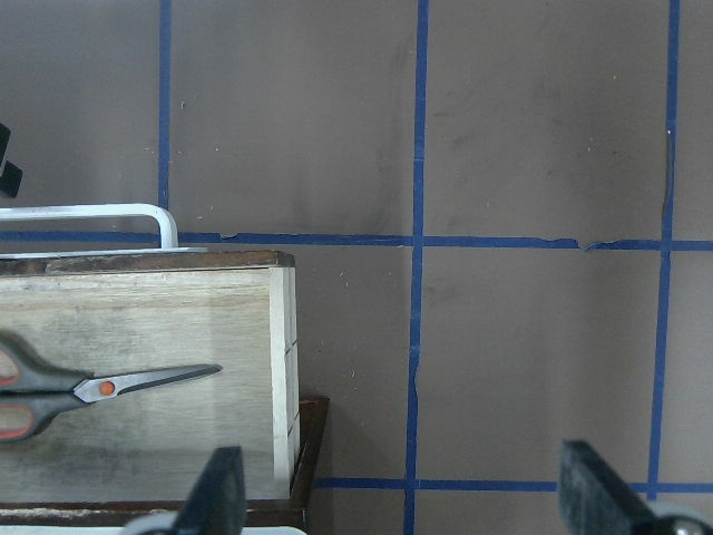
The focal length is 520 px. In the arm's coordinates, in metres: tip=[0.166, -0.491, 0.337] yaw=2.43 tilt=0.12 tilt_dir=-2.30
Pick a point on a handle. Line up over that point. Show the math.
Handle: at (26, 412)
Spot straight below the gripper: (374, 332)
Error right in the picture ≈ -0.253 m
Error up in the picture ≈ -0.036 m
Picture right, in the arm's axes = (cos(yaw), sin(yaw)) = (cos(2.43), sin(2.43)) = (-0.757, 0.653)
Picture up, in the arm's axes = (-sin(yaw), cos(yaw)) = (-0.653, -0.757)
Move = error right * picture right + error up * picture up = -0.253 * (-0.757, 0.653) + (-0.036) * (-0.653, -0.757) = (0.215, -0.138) m
Target = tip + move = (0.166, -0.491) + (0.215, -0.138) = (0.381, -0.629) m
Distance to move = sqrt(0.215^2 + (-0.138)^2) = 0.255 m
Lined up before the move (within 0.02 m)? 0.255 >= 0.02, so no
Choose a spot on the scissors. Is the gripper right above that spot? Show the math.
Scissors: at (38, 390)
Spot straight below the gripper: (374, 332)
Error right in the picture ≈ -0.247 m
Error up in the picture ≈ -0.021 m
Picture right, in the arm's axes = (cos(yaw), sin(yaw)) = (cos(2.43), sin(2.43)) = (-0.757, 0.653)
Picture up, in the arm's axes = (-sin(yaw), cos(yaw)) = (-0.653, -0.757)
Move = error right * picture right + error up * picture up = -0.247 * (-0.757, 0.653) + (-0.021) * (-0.653, -0.757) = (0.201, -0.145) m
Target = tip + move = (0.166, -0.491) + (0.201, -0.145) = (0.367, -0.636) m
Distance to move = sqrt(0.201^2 + (-0.145)^2) = 0.248 m
Lined up (within 0.02 m)? 0.248 >= 0.02, so no
